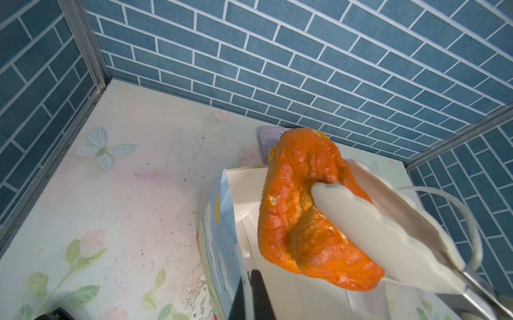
Relative to my fingers, the large orange fake bread at pixel (300, 216) is on my right.
The forward offset of the large orange fake bread at pixel (300, 216) from the gripper's fingertips along the approach axis is 0.033 m.
